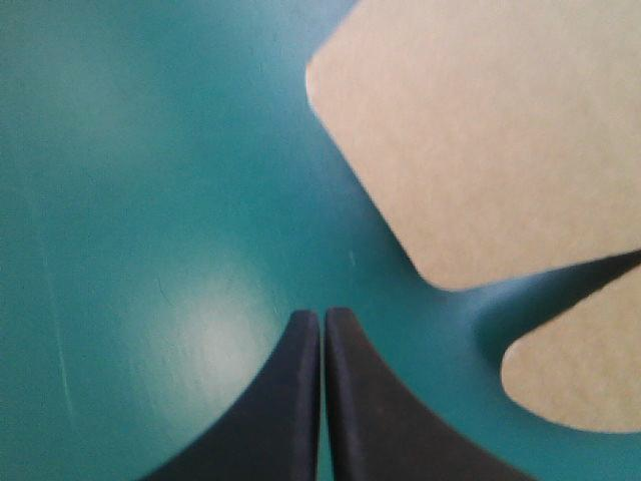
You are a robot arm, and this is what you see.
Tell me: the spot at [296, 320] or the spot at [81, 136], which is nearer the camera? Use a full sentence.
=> Of the spot at [296, 320] and the spot at [81, 136], nearest the camera position is the spot at [296, 320].
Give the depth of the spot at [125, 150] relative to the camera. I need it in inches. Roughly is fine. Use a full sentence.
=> In camera coordinates, the spot at [125, 150] has a depth of 12 inches.
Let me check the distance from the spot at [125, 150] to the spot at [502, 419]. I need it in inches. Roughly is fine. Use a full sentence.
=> The spot at [502, 419] lies at a distance from the spot at [125, 150] of about 10 inches.
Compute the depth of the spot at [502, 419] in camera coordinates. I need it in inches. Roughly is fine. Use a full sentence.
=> The spot at [502, 419] appears at a camera distance of 10 inches.
